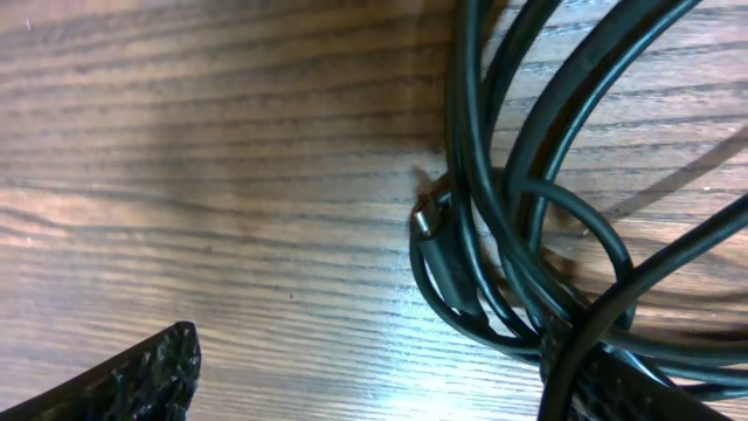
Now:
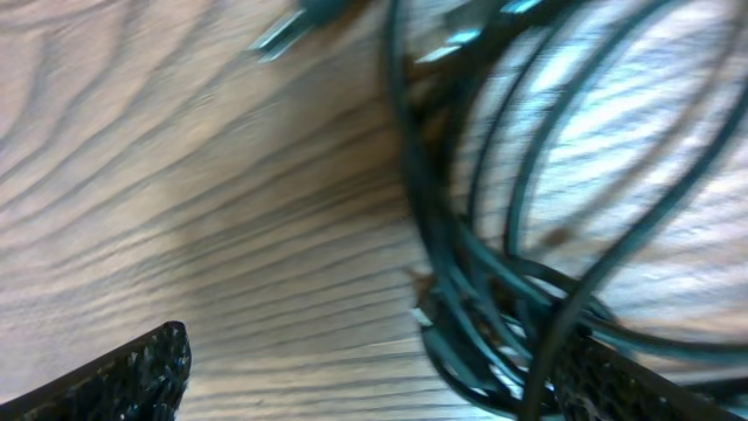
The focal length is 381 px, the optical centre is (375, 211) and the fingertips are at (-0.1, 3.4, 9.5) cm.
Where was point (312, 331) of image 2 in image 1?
[291, 172]
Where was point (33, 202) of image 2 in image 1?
out of view
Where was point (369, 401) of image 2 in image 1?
[338, 270]
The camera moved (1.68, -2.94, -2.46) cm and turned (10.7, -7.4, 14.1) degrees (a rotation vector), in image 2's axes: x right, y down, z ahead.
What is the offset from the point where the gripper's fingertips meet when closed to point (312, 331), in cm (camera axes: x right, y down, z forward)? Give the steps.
Match in image 1: (291, 172)
Lens distortion: small
Corrected for the turn = (291, 172) rotated by (-10.7, 7.4, -14.1) degrees = (343, 258)
Shift in y = 258 - 331 = -73 px
Pixels from centre = 258 - 211 = 47 px
Depth = (focal length * move down - pixels from centre * move ahead) / shift = (381 * (-2.94) - 47 * (-2.46)) / (-73) = (-1120.14 - (-115.62)) / (-73) = -1004.52 / (-73) = 13.8 cm
Right of the camera = (x - centre x) * depth / focal length = (312 - 375) * 13.8 / 381 = -2.3 cm
Down from the camera = (y - centre y) * depth / focal length = (331 - 211) * 13.8 / 381 = 4.3 cm
From the fingertips = (right, down, depth) - fingertips = (-2.3, 4.3, 13.8) - (-0.1, 3.4, 9.5) = (-2.2, 0.9, 4.3) cm
Between the fingers? no
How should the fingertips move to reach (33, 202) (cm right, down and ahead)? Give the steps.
Match in image 1: out of view, so can't triangulate
Depth: about 13.1 cm
Right of the camera = (x - centre x) * depth / focal length = (33 - 375) * 13.1 / 381 = -11.8 cm
Down from the camera = (y - centre y) * depth / focal length = (202 - 211) * 13.1 / 381 = -0.3 cm
From the fingertips = (right, down, depth) - fingertips = (-11.8, -0.3, 13.1) - (-0.1, 3.4, 9.5) = (-11.7, -3.7, 3.6) cm
Between the fingers? no
